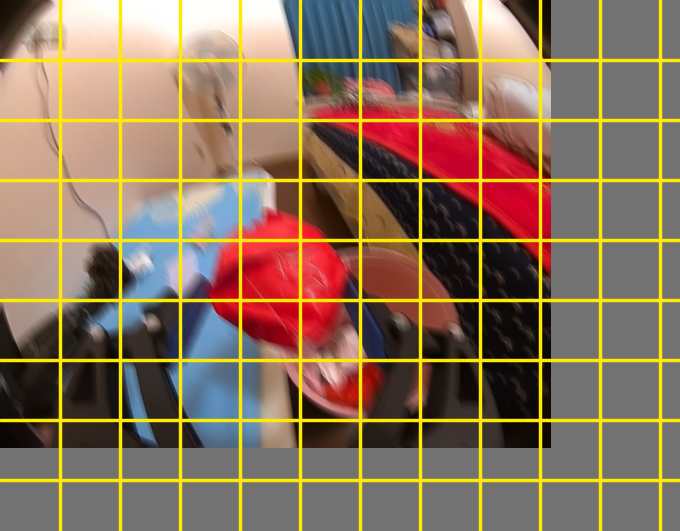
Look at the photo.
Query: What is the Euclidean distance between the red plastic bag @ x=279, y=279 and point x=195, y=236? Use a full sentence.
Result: The red plastic bag @ x=279, y=279 and point x=195, y=236 are 350 mm apart.
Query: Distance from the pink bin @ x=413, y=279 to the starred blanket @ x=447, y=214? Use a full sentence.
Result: The Euclidean distance from the starred blanket @ x=447, y=214 to the pink bin @ x=413, y=279 measures 123 mm.
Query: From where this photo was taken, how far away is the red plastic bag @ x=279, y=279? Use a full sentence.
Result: The scene depth at the red plastic bag @ x=279, y=279 is 101 mm.
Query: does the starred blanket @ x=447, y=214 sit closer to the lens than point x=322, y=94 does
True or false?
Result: true
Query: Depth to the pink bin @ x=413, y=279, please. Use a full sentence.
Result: Relative to the camera, the pink bin @ x=413, y=279 sits at a depth of 280 mm.
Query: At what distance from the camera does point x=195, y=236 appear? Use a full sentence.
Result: The z-distance from the camera to point x=195, y=236 is 411 mm.
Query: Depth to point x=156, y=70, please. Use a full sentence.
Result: In camera coordinates, point x=156, y=70 has a depth of 746 mm.
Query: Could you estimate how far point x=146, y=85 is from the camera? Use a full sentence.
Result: In this image, the depth of point x=146, y=85 is roughly 681 mm.
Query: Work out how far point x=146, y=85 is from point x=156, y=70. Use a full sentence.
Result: The distance from point x=146, y=85 to point x=156, y=70 is 175 mm.
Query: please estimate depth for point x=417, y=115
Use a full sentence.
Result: The z-distance from the camera to point x=417, y=115 is 667 mm.
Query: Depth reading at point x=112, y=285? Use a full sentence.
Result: Relative to the camera, point x=112, y=285 sits at a depth of 167 mm.
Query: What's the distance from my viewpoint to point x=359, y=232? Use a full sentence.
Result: The estimated depth of point x=359, y=232 from the camera is 569 mm.
